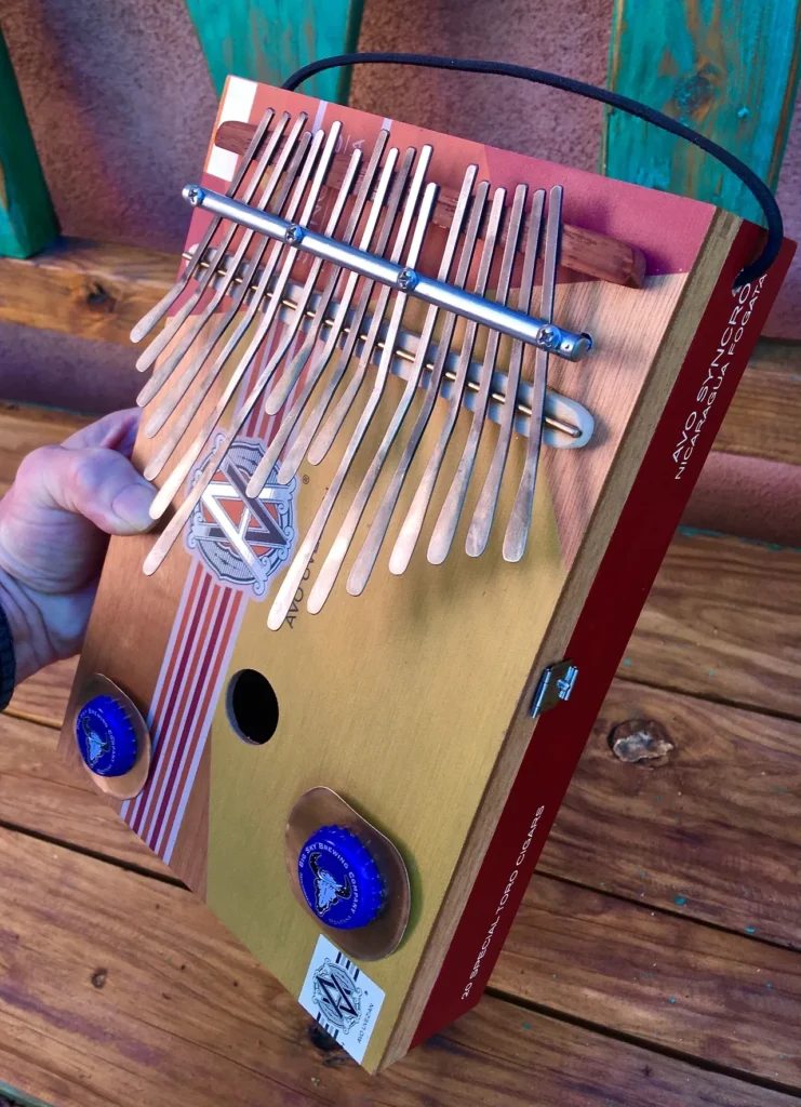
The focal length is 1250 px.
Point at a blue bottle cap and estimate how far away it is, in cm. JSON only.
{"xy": [339, 879], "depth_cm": 39.1}
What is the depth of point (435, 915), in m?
0.384
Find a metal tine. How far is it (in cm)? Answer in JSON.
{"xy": [357, 436], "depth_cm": 38.7}
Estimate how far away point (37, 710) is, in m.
0.565
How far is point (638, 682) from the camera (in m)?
0.547
